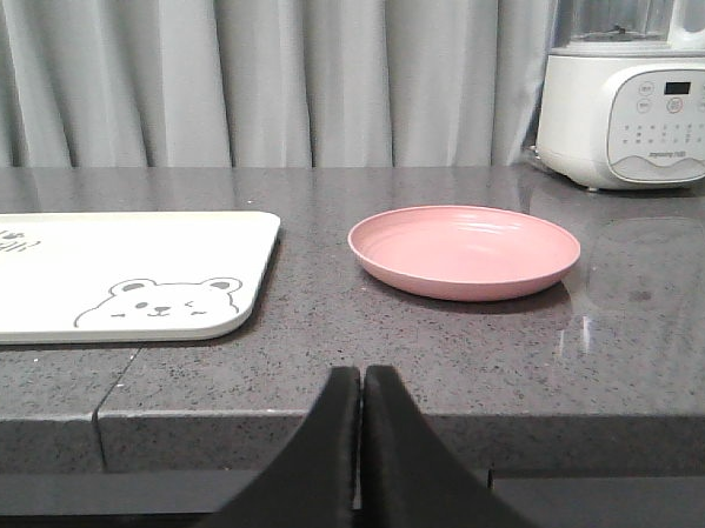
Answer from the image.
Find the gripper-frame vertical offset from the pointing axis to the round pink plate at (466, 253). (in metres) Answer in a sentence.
In the end effector's frame, the vertical correction needed to align with the round pink plate at (466, 253) is 0.112 metres down.
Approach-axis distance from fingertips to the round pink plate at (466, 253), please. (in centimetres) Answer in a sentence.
The forward distance from the fingertips along the gripper's pointing direction to the round pink plate at (466, 253) is 39.7 centimetres.
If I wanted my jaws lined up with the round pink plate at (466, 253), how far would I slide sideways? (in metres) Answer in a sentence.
The side-to-side move that centers the gripper on the round pink plate at (466, 253) is 0.098 metres to the right.
